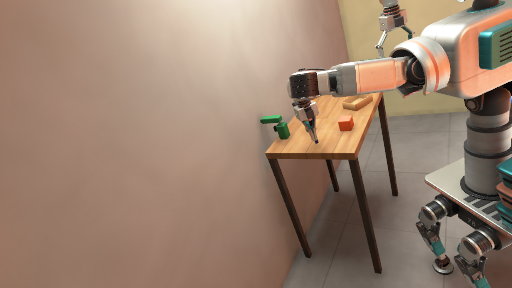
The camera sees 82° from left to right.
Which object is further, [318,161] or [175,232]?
[318,161]

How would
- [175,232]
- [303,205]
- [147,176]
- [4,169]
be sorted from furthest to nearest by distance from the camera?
1. [303,205]
2. [175,232]
3. [147,176]
4. [4,169]

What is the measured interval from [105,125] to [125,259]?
45.3cm

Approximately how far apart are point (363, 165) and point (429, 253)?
989 millimetres

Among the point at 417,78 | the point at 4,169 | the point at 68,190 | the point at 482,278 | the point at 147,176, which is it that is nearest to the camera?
the point at 4,169

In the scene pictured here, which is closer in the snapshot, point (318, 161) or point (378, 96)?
point (378, 96)

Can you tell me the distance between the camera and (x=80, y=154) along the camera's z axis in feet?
2.895

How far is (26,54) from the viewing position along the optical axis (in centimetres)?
77.8

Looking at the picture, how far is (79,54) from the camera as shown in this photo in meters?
0.885

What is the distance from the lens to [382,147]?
2709 millimetres

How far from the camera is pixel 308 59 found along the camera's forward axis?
2202 mm

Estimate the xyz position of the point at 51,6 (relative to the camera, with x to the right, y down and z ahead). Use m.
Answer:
(-0.574, -0.386, 0.827)

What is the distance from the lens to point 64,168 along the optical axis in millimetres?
846

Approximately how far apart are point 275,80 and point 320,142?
1.778 ft

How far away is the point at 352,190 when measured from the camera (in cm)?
235.8

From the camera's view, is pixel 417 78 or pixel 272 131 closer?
pixel 417 78

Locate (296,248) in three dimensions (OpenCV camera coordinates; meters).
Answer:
(0.274, 0.707, 1.993)

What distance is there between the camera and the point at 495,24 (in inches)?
35.40

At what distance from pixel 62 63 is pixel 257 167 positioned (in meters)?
1.035

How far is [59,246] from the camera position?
0.832 meters

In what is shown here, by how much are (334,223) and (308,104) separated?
3.751 feet

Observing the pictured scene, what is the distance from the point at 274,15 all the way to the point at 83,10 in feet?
3.876

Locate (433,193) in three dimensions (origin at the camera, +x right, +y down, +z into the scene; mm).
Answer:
(1240, 346, 2057)
